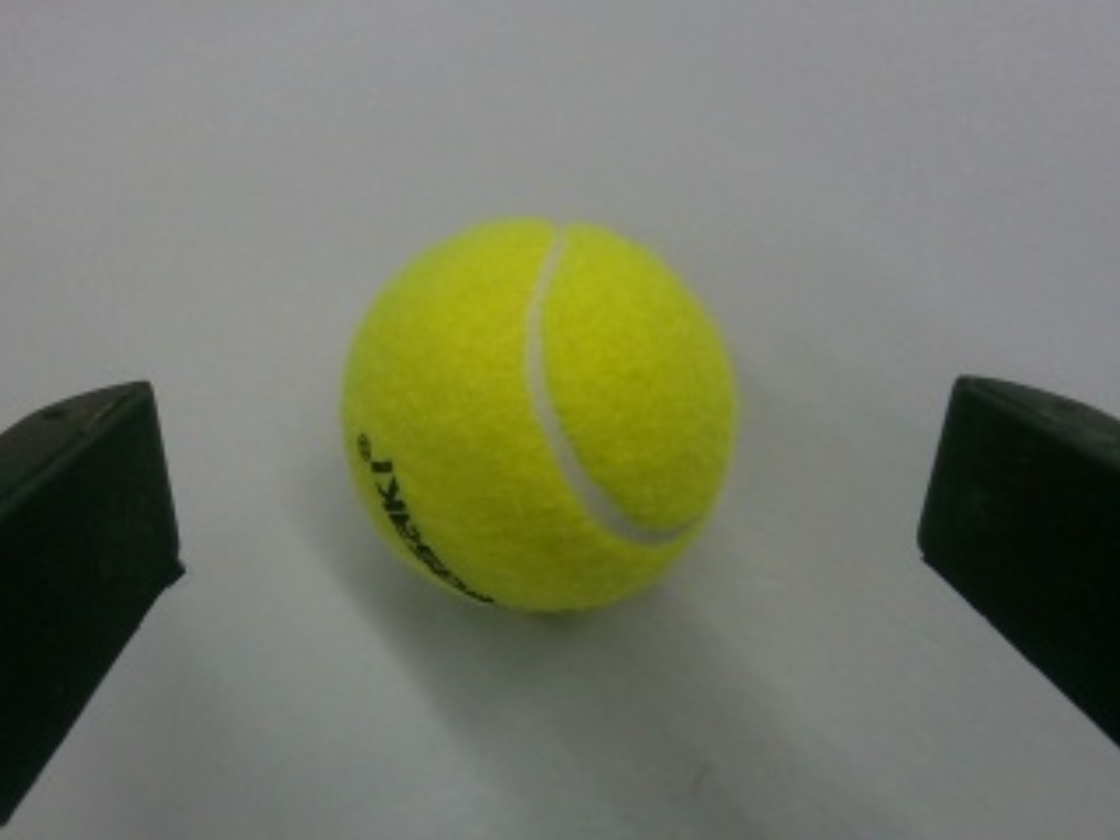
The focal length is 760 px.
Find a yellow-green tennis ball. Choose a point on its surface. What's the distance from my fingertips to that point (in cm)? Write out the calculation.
Where the fingertips would meet: pixel (552, 463), depth ≈ 11.2 cm
Yellow-green tennis ball: pixel (540, 411), depth ≈ 10.3 cm
Forward = object depth - fingertip depth = 10.3 - 11.2 = -0.9 cm
Right of the fingertips ≈ -0.2 cm
Down from the fingertips ≈ -0.8 cm
Straight-line distance = √(forward² + right² + down²) = √((-0.9)² + (-0.2)² + (-0.8)²) = 1.2 cm
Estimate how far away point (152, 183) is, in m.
0.22
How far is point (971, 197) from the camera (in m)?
0.20
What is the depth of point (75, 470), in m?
0.07
